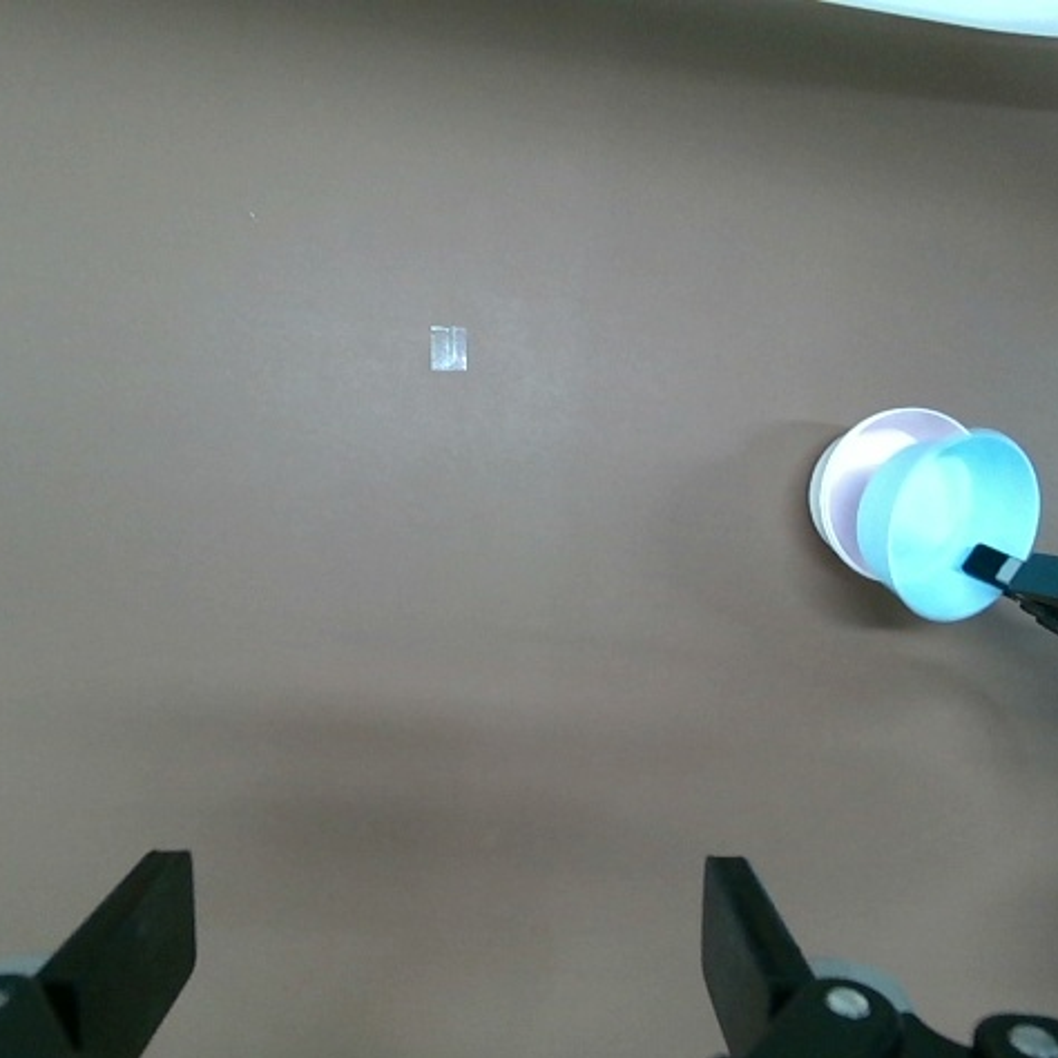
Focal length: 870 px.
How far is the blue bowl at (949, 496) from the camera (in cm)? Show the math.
Actual span ~ 11.5 cm
Edge pixels: (889, 586), (1018, 447)
Apparent span = sqrt((1018 - 889)**2 + (586 - 447)**2) = 190 px
Distance = focal length * actual span / apparent span = 870 * 11.5 / 190 = 52.7 cm
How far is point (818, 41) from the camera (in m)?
0.613
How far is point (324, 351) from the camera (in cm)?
59.9
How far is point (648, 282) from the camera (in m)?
0.612
